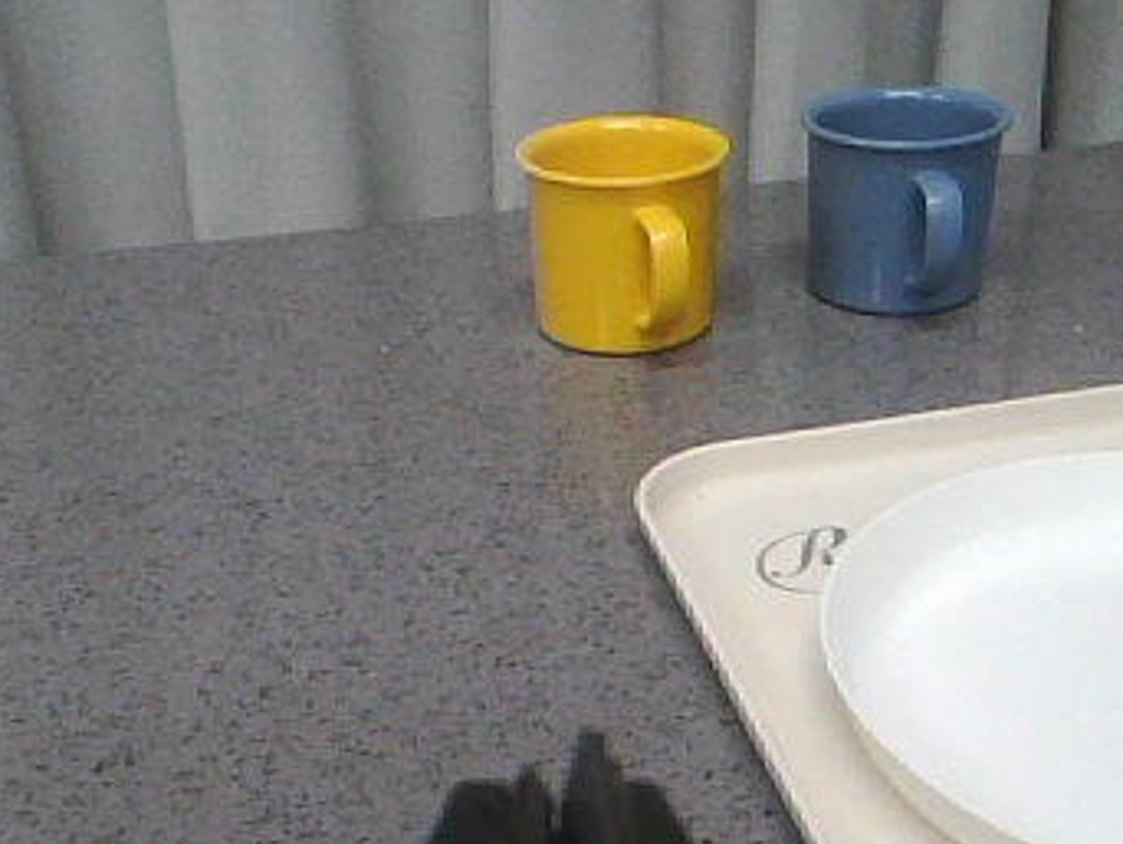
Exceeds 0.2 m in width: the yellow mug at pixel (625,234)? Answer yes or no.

no

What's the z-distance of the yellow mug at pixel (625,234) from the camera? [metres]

0.562 m

